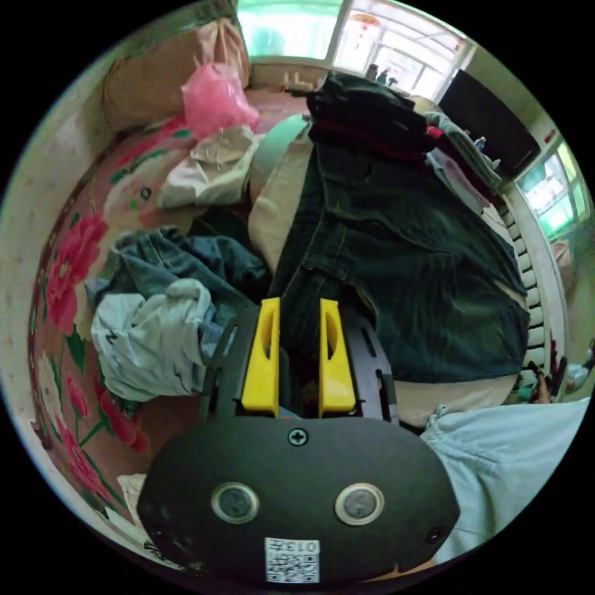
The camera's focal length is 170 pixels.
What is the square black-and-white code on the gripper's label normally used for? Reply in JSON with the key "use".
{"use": "being scanned to read stored information"}
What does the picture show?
A fisheye view of a black gripper with yellow fingers in front of clothes laid out on a surface with a pink floral pattern, with bright windows in the background.
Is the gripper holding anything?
Nothing can be seen held between the gripper's open yellow fingers, though they are close to the clothes.
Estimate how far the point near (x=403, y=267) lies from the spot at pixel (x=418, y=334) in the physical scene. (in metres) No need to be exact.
0.13 metres
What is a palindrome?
A palindrome is a word or phrase that reads the same forwards and backwards.
